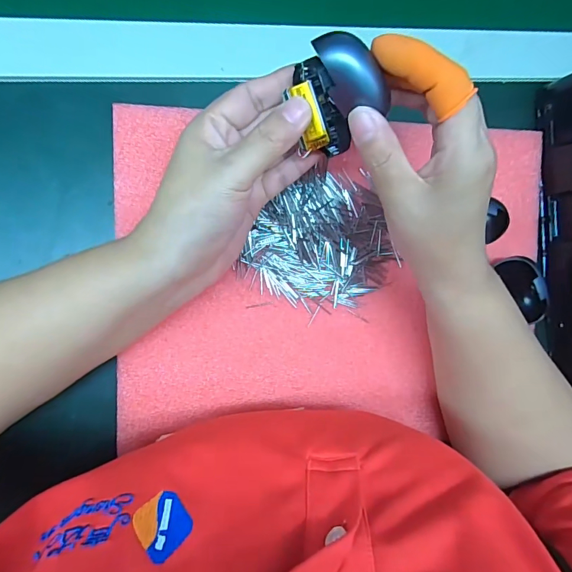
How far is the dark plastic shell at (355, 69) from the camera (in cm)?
21.0
